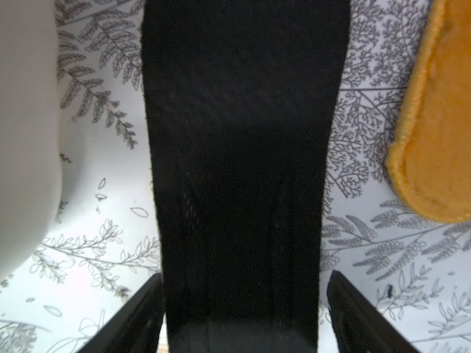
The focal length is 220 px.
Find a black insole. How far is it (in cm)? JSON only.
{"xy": [244, 117], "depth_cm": 8.4}
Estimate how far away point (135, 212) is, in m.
0.097
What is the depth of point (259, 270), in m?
0.089
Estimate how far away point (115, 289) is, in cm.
10.1
